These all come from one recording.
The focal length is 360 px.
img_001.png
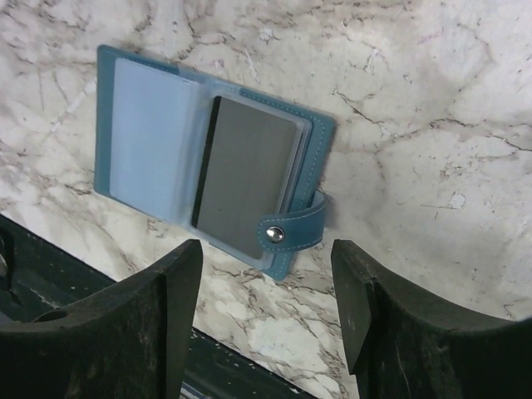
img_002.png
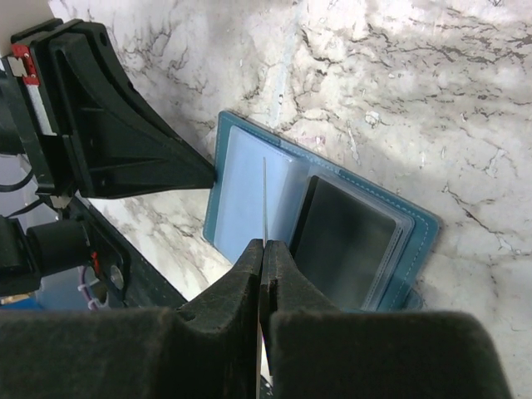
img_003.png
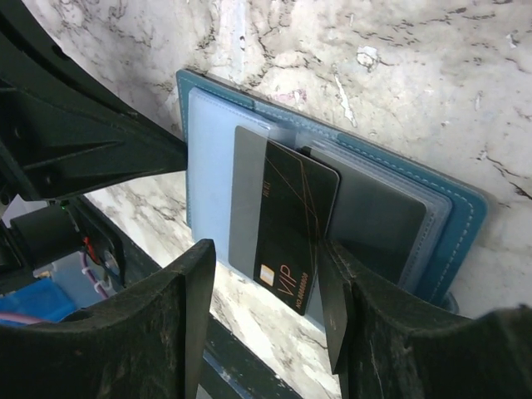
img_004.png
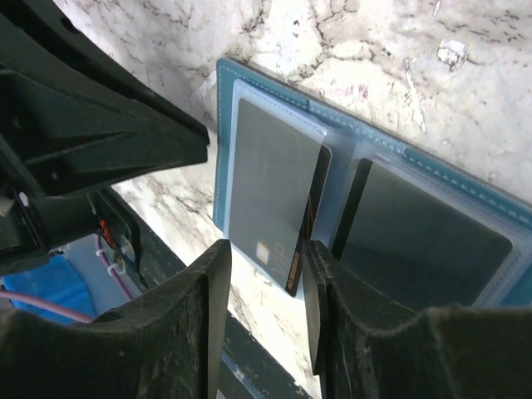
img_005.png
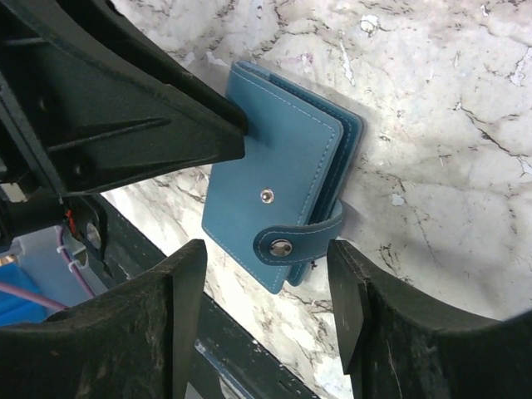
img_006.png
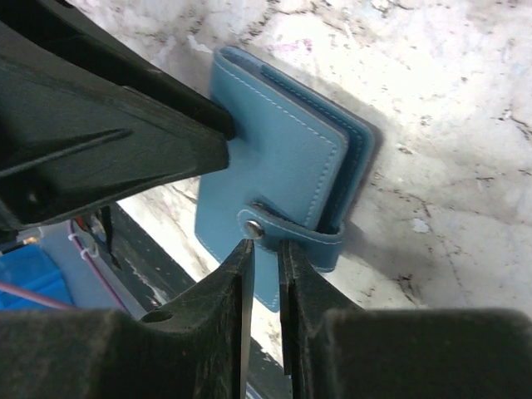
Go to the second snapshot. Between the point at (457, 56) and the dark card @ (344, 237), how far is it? approx. 10 cm
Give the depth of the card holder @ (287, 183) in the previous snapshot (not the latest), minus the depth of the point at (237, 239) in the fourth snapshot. -3 cm
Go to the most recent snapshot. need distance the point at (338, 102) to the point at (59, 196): approx. 11 cm
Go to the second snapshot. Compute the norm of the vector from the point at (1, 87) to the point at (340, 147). approx. 18 cm
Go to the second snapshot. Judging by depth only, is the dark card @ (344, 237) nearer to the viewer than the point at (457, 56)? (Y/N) N
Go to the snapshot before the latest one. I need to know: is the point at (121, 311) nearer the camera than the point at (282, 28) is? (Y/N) Y
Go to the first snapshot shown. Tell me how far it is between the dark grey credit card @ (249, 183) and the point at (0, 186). approx. 28 cm
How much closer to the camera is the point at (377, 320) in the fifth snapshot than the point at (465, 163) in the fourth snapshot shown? 3 cm
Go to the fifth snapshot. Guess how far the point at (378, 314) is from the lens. approx. 8 cm
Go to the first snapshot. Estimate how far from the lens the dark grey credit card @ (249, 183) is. approx. 21 cm
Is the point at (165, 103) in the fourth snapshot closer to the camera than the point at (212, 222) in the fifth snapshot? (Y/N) Y
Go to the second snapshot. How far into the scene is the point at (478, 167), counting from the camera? approx. 15 cm
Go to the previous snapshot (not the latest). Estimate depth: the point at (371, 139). approx. 16 cm
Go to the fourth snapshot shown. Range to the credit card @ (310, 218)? approx. 15 cm
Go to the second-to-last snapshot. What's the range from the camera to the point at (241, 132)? approx. 16 cm
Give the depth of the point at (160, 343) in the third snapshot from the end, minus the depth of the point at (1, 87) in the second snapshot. -13 cm
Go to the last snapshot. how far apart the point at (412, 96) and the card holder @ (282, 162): approx. 5 cm
